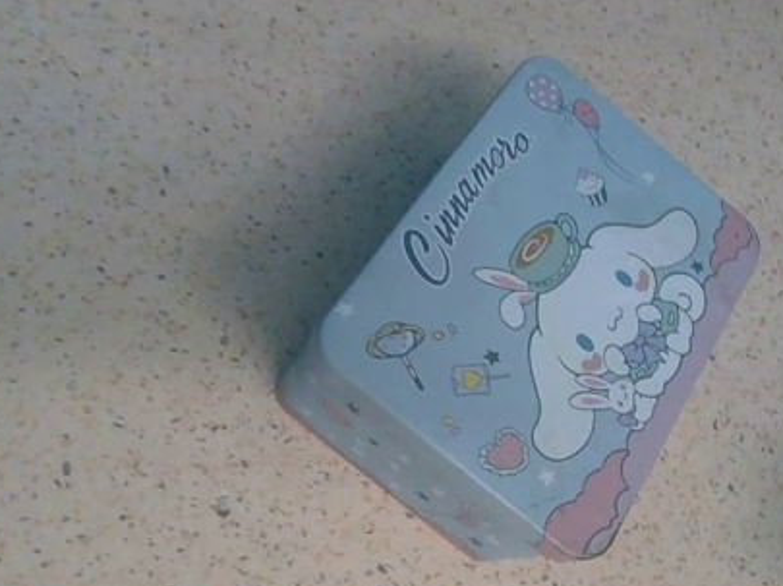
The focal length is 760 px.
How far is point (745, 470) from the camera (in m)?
0.37
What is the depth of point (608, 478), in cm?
26.8
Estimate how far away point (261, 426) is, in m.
0.32
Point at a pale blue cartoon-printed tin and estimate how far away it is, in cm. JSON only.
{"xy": [503, 368], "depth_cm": 26.9}
